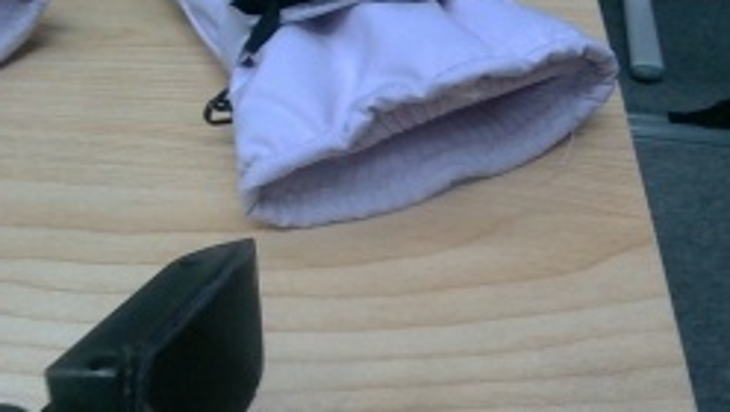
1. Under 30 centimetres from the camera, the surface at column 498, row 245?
Yes.
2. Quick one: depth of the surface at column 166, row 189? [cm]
19.6 centimetres.
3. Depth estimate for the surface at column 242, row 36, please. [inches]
7.8 inches.
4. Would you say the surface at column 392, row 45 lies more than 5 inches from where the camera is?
Yes.
